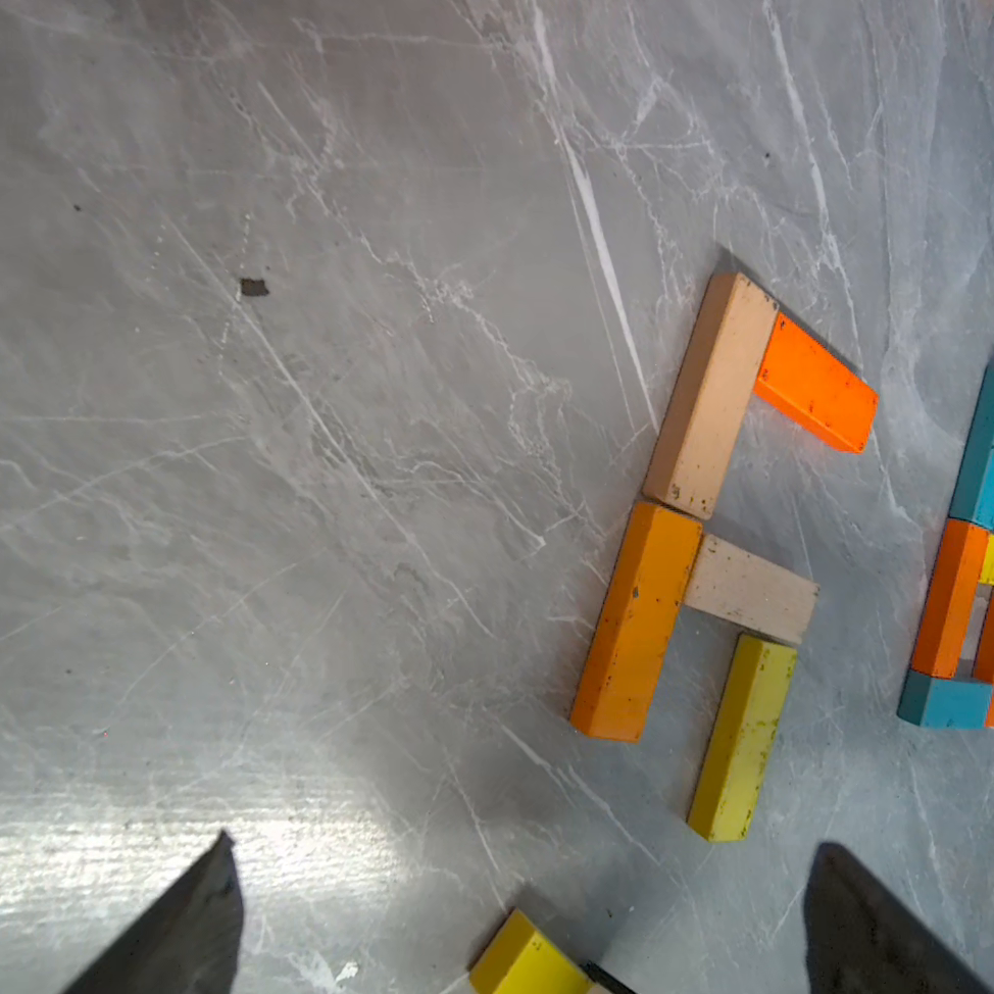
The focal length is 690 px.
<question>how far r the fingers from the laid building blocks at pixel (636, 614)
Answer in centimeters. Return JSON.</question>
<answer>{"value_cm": 17.3}</answer>
